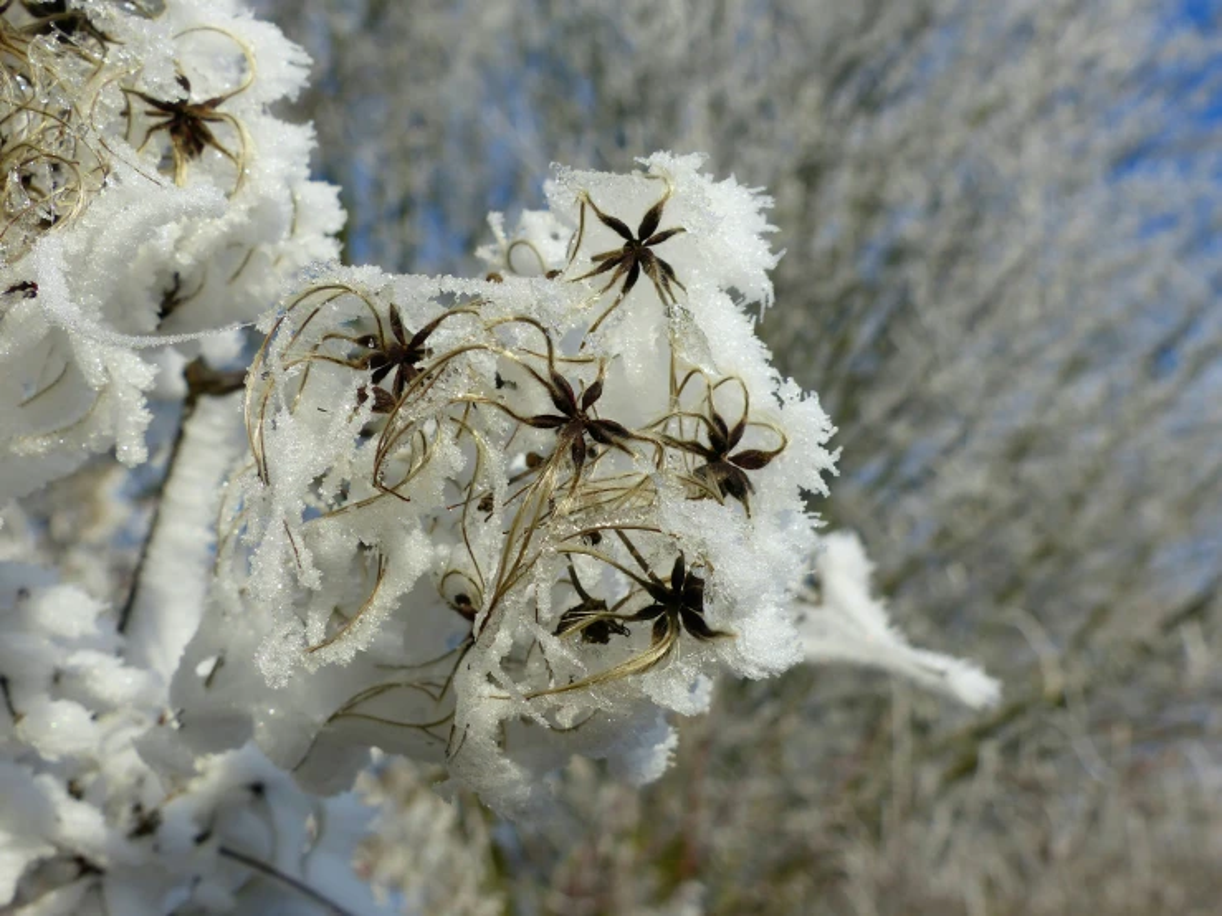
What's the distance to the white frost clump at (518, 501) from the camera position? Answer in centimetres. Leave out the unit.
13.4

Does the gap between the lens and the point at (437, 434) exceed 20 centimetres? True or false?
false

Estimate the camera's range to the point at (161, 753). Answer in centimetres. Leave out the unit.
16.0

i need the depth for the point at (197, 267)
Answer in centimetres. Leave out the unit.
15.3

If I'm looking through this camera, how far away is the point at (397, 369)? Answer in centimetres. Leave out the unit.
13.0

